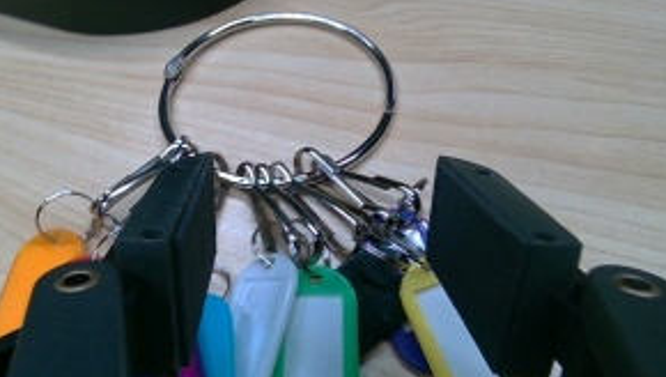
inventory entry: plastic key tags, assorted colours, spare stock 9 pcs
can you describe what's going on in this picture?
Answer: a big metal ring lies on a table with a bunch of clips and colourful plastic tags hanging off it. two black gripper fingers reach in from the bottom of the view, one on each side. part of something dark and rounded shows at the top left.
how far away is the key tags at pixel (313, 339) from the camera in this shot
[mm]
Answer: 122 millimetres
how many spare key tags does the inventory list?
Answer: 9 pcs
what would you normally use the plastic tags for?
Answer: they're for labelling keys so you can tell them apart.
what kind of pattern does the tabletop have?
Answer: pale wood grain
